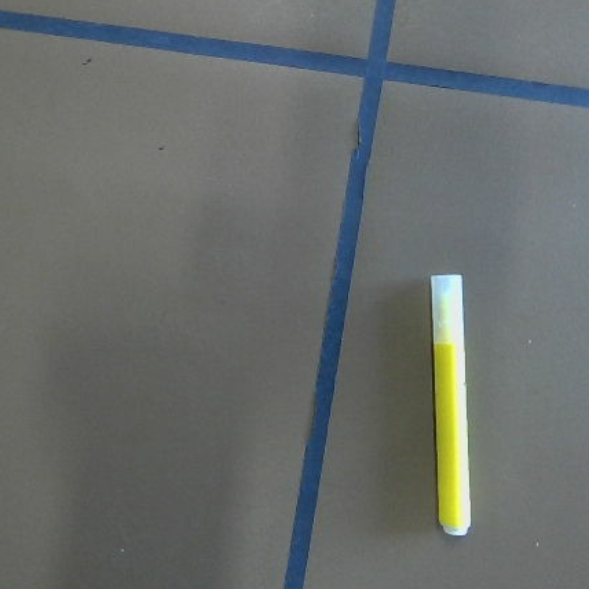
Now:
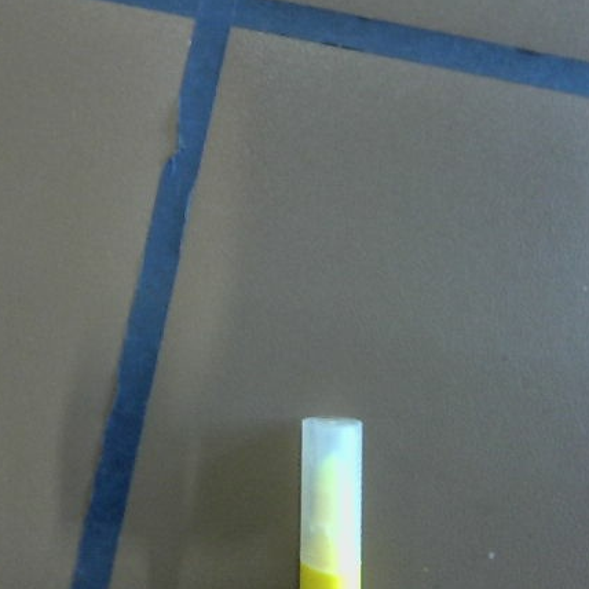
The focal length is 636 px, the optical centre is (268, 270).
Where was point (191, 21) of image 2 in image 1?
[361, 78]
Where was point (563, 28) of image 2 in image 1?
[559, 69]
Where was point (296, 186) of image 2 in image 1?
[421, 160]
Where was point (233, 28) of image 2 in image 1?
[384, 80]
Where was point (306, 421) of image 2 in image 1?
[432, 276]
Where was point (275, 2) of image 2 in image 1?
[405, 65]
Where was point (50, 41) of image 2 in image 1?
[291, 94]
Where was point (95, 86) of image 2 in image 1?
[315, 115]
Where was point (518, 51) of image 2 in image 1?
[535, 83]
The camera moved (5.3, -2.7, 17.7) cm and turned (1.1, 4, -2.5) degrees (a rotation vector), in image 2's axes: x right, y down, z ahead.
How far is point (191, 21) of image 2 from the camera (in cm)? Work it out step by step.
Same point in image 1: (361, 78)
Lens distortion: small
Without the rotation = (361, 78) rotated by (-1.1, -4, 2.5) degrees = (324, 96)
Disparity in x = 324 - 191 = 133 px
Pixels from centre = 324 - 268 = 56 px
Depth = (focal length · move right - pixels from centre · move ahead) / disparity = (636 · 5.3 - 56 · 17.7) / 133 = (3370.8 - 991.2) / 133 = 2379.6 / 133 = 17.9 cm
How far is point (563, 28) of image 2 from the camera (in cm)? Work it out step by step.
Same point in image 1: (559, 69)
Lens distortion: small
Without the rotation = (559, 69) rotated by (-1.1, -4, 2.5) degrees = (513, 99)
Disparity in y = 99 - 28 = 71 px
Pixels from centre = 99 - 270 = -171 px
Depth = (focal length · move down - pixels from centre · move ahead) / disparity = (636 · (-2.7) - (-171) · 17.7) / 71 = (-1717.2 - (-3026.7)) / 71 = 1309.5 / 71 = 18.4 cm
